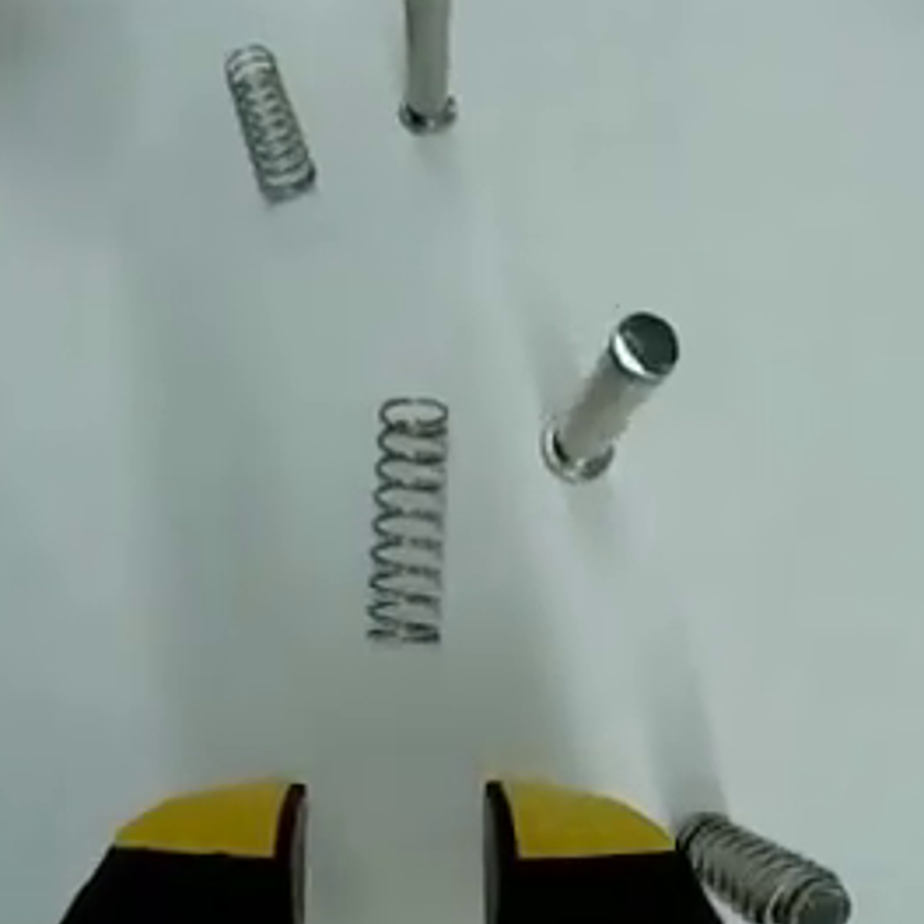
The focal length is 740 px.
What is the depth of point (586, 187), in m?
0.189
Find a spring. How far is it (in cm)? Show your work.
Pixel: (414, 425)
Opposite edges: (403, 643), (412, 398)
Size in pixels = sqrt((412 - 403)^2 + (643 - 398)^2) = 245 px
True size: about 5.7 cm
Distance = focal length * true size / size in pixels = 740 * 5.7 / 245 = 17.2 cm
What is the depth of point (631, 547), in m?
0.161
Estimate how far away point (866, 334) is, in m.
0.172
